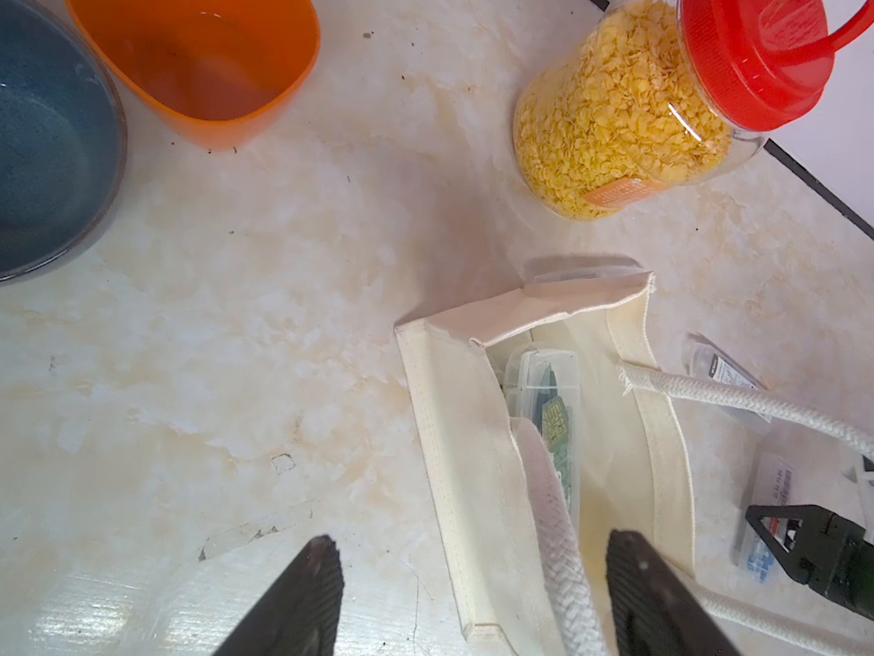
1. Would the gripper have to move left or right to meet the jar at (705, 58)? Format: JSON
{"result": "right"}
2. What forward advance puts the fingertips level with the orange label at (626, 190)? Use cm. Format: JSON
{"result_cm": 29.5}
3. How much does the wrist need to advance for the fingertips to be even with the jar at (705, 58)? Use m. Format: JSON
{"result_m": 0.227}
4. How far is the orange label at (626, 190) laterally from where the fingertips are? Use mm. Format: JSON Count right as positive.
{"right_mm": 123}
